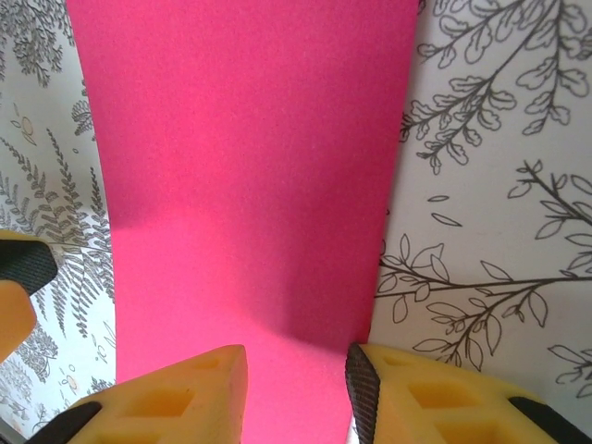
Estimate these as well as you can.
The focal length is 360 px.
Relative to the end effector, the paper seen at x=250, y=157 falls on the left.
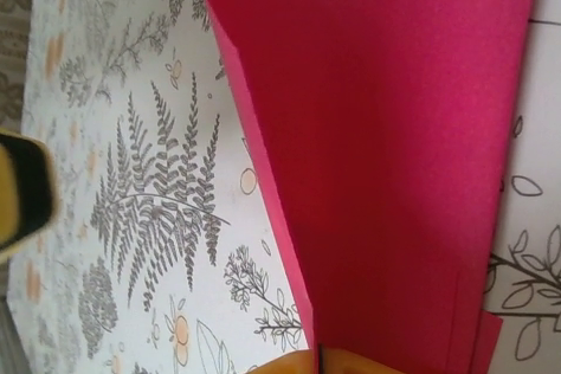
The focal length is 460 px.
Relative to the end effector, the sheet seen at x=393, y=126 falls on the right.
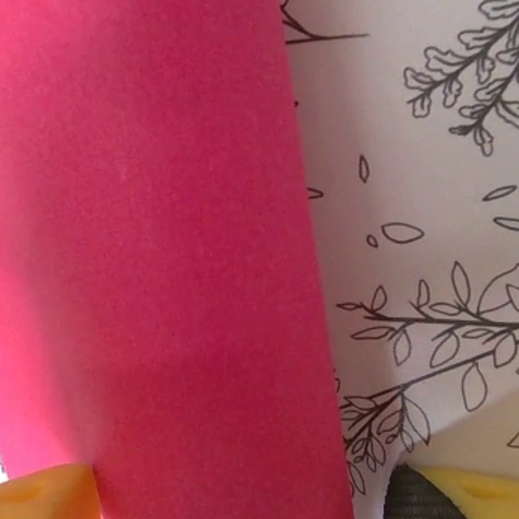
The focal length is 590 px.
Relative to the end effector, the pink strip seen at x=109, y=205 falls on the left.
